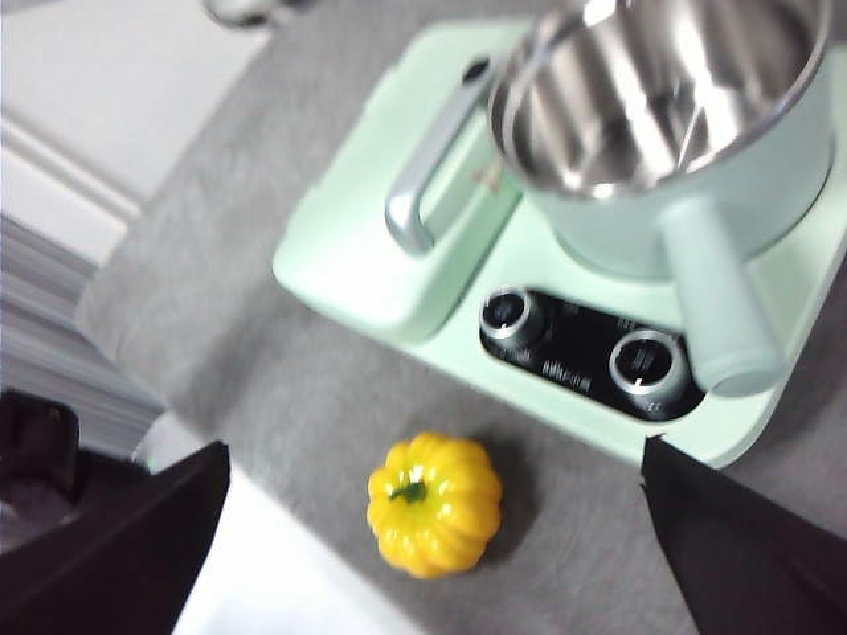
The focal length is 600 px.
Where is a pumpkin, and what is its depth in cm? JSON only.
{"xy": [434, 503], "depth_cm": 33.6}
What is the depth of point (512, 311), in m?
0.334
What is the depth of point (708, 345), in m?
0.227
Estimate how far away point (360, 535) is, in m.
0.413
